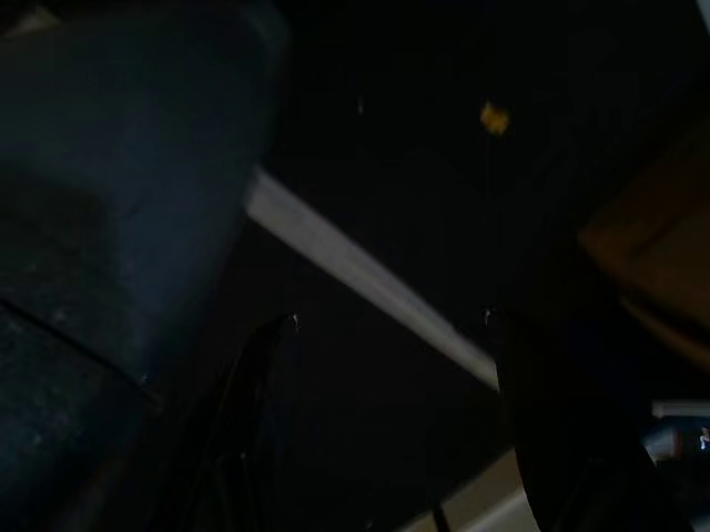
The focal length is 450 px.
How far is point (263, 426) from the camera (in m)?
0.074
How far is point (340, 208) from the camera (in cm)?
55.0
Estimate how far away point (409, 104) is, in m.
0.518
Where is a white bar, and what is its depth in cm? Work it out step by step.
Pixel: (355, 273)
Edge pixels: (363, 297), (385, 268)
Apparent size = √((385 − 363)² + (297 − 268)²) = 36 px
Actual size ≈ 5.0 cm
Depth = focal length × actual size / apparent size = 450 × 5.0 / 36 = 62.5 cm
